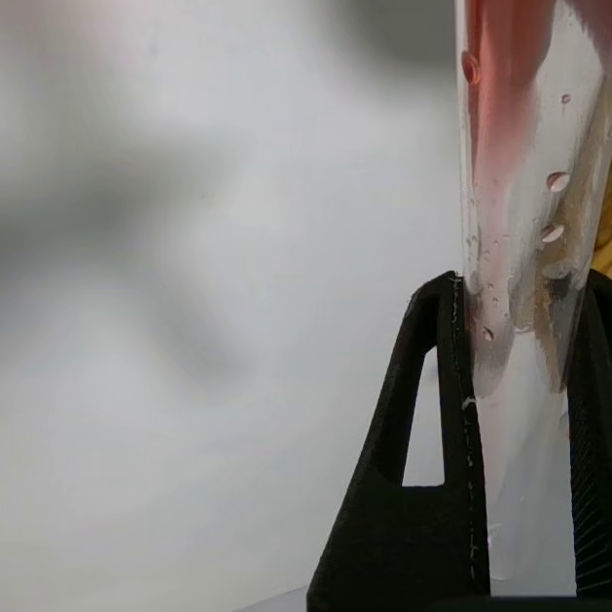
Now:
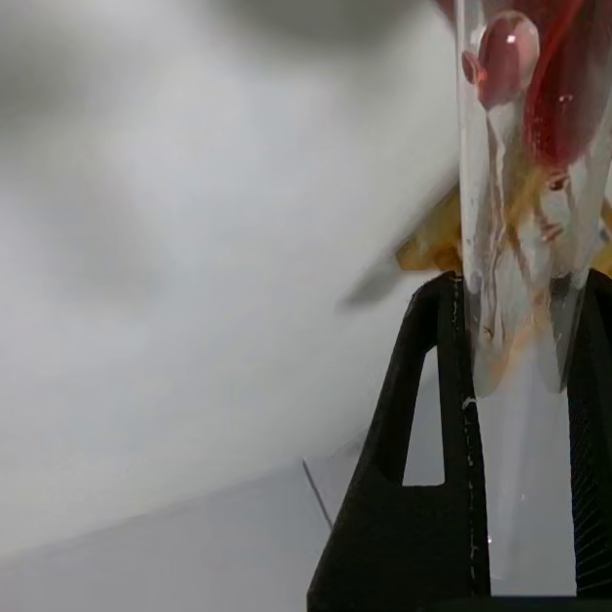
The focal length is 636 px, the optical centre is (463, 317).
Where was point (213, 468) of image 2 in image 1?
[296, 560]
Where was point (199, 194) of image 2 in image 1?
[306, 238]
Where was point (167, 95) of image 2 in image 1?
[284, 126]
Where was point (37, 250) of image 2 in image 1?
[147, 300]
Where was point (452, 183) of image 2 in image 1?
hidden
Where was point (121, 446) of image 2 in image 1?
[208, 531]
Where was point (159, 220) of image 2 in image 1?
[265, 268]
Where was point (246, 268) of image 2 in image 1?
[345, 325]
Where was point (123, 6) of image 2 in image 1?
[249, 25]
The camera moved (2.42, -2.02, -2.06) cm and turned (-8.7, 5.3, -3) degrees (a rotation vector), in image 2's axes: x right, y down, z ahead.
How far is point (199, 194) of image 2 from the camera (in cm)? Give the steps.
In image 1: (306, 238)
Lens distortion: small
Without the rotation = (306, 238) rotated by (8.7, -5.3, 3) degrees = (243, 123)
Parallax in y = 123 - 194 = -71 px
Pixels from centre = 123 - 317 = -194 px
Depth = (focal length * move down - pixels from centre * move ahead) / parallax = (636 * (-2.02) - (-194) * (-2.06)) / (-71) = (-1284.72 - 399.64) / (-71) = -1684.36 / (-71) = 23.7 cm
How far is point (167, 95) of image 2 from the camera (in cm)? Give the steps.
In image 1: (284, 126)
Lens distortion: small
Without the rotation = (284, 126) rotated by (8.7, -5.3, 3) degrees = (219, -5)
Parallax in y = -5 - 95 = -100 px
Pixels from centre = -5 - 317 = -322 px
Depth = (focal length * move down - pixels from centre * move ahead) / parallax = (636 * (-2.02) - (-322) * (-2.06)) / (-100) = (-1284.72 - 663.32) / (-100) = -1948.04 / (-100) = 19.5 cm
